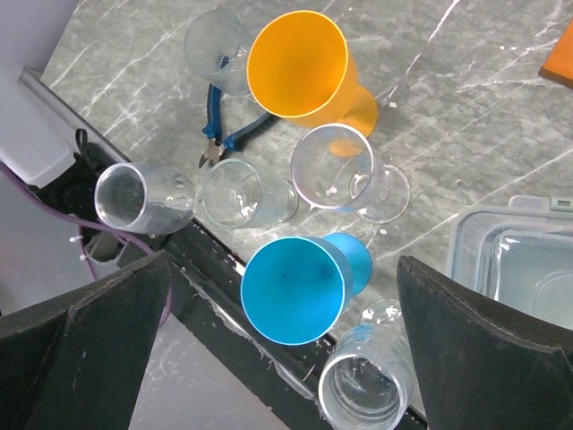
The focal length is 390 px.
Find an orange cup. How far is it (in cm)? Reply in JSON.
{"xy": [306, 89], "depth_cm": 37.4}
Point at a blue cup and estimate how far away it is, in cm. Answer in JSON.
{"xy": [306, 272], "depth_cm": 38.9}
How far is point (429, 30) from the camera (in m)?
0.425
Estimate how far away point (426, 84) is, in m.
0.425
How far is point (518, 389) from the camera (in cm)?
6.7
